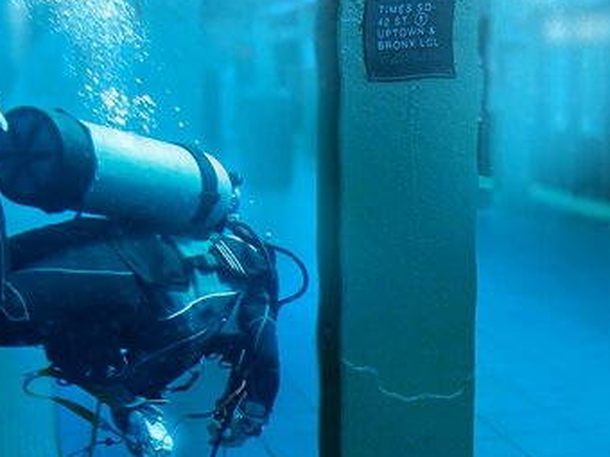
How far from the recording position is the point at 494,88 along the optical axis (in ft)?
36.5

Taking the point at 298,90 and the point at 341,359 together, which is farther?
the point at 298,90

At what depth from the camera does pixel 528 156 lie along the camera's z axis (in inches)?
529

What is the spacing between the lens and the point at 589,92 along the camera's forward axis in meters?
13.4

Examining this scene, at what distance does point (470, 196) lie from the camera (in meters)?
3.07

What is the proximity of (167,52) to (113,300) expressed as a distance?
0.83 meters

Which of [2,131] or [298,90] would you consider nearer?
[2,131]

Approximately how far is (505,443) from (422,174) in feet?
9.15

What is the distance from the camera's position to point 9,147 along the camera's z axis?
2713mm

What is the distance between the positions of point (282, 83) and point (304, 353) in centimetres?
619

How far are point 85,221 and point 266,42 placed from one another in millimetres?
7616

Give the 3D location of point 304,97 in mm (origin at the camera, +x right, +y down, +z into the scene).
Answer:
(-9, -1664, 13366)

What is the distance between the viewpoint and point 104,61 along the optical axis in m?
3.13

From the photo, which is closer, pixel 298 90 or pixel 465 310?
pixel 465 310

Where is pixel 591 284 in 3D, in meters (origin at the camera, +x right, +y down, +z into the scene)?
(2.62, 0.51, 9.50)

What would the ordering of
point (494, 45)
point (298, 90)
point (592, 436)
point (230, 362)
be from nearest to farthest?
point (230, 362), point (592, 436), point (494, 45), point (298, 90)

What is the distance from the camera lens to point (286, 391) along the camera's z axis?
5.27 meters

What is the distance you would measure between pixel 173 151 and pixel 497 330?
17.3 feet

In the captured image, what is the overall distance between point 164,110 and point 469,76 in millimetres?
908

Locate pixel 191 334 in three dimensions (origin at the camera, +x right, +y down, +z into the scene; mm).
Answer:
(-319, 298, 2986)

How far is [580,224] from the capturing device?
41.8 ft

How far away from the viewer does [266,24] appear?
10.1 metres

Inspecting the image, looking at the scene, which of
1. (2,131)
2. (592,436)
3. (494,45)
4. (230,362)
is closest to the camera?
(2,131)
